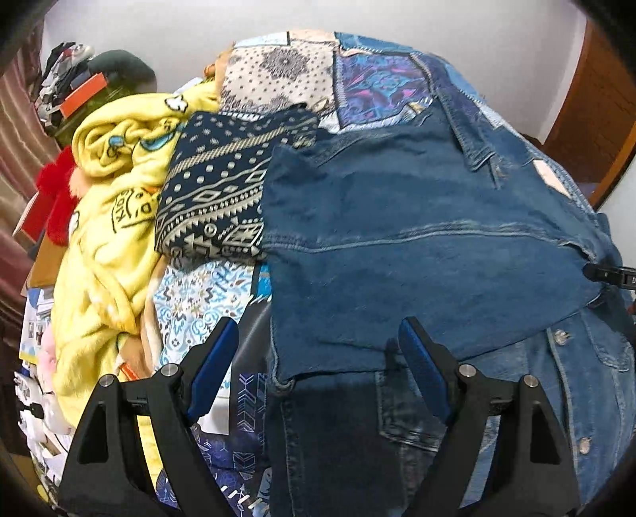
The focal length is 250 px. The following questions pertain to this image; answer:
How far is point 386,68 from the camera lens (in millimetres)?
405

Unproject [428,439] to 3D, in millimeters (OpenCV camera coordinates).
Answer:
(63, 105, 100)

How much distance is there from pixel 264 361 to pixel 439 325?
13.7cm

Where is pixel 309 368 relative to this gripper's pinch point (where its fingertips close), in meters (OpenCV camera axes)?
(-0.006, 0.039, 0.017)

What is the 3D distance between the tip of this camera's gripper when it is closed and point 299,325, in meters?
0.040

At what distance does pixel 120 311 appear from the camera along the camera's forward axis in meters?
0.178

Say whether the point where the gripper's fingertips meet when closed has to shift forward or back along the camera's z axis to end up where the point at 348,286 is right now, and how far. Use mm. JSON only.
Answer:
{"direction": "forward", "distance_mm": 42}

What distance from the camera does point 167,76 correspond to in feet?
3.091

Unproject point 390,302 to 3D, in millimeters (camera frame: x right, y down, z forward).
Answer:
(49, 31, 160)

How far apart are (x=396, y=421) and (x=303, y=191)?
0.186 m

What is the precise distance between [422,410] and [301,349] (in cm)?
8.9

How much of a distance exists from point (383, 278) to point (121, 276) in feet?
0.867

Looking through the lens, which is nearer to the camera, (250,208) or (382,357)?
(382,357)

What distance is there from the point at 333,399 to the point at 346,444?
32 mm

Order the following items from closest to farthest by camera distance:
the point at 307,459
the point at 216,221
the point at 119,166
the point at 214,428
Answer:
the point at 307,459
the point at 214,428
the point at 216,221
the point at 119,166

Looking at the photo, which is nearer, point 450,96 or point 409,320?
point 409,320

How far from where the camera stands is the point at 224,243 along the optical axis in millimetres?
210

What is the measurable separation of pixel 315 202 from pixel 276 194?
3.4cm

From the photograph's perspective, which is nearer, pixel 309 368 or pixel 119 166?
pixel 309 368

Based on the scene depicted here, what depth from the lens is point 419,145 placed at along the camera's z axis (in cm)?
23.2

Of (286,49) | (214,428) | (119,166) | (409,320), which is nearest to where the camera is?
(409,320)

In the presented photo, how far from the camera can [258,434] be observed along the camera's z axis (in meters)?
0.156

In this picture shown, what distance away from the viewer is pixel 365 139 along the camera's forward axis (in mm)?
232

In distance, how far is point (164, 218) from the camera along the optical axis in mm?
202

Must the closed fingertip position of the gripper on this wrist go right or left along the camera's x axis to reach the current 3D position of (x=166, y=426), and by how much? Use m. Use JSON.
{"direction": "left", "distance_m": 0.041}

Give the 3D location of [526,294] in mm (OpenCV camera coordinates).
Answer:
(172, 31, 146)

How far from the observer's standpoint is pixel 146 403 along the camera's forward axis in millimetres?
53
